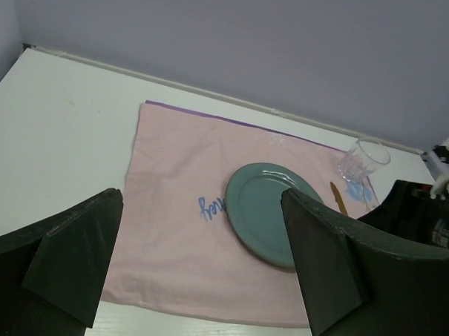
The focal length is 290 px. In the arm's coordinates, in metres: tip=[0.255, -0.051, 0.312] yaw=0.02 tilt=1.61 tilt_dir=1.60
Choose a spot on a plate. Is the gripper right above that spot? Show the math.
Plate: pixel (271, 213)
Spot straight below the gripper: (134, 325)
Offset right in the picture ≈ 0.218 m
Offset up in the picture ≈ 0.198 m
Picture right, in the arm's axes = (cos(yaw), sin(yaw)) = (cos(0.02), sin(0.02)) = (1.000, 0.020)
Picture up, in the arm's axes = (-sin(yaw), cos(yaw)) = (-0.020, 1.000)
Move = offset right × picture right + offset up × picture up = 0.218 × (1.000, 0.020) + 0.198 × (-0.020, 1.000) = (0.214, 0.202) m
Target = tip + move = (0.255, -0.051) + (0.214, 0.202) = (0.469, 0.151) m
Length of the move = √(0.214² + 0.202²) = 0.294 m
Lined up (within 0.02 m)? 0.294 ≥ 0.02, so no
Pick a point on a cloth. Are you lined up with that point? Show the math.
Cloth: pixel (174, 239)
Spot straight below the gripper: (134, 325)
Offset right in the picture ≈ 0.041 m
Offset up in the picture ≈ 0.121 m
Picture right, in the arm's axes = (cos(yaw), sin(yaw)) = (cos(0.02), sin(0.02)) = (1.000, 0.020)
Picture up, in the arm's axes = (-sin(yaw), cos(yaw)) = (-0.020, 1.000)
Move = offset right × picture right + offset up × picture up = 0.041 × (1.000, 0.020) + 0.121 × (-0.020, 1.000) = (0.039, 0.122) m
Target = tip + move = (0.255, -0.051) + (0.039, 0.122) = (0.294, 0.071) m
Length of the move = √(0.039² + 0.122²) = 0.128 m
Lined up (within 0.02 m)? 0.128 ≥ 0.02, so no
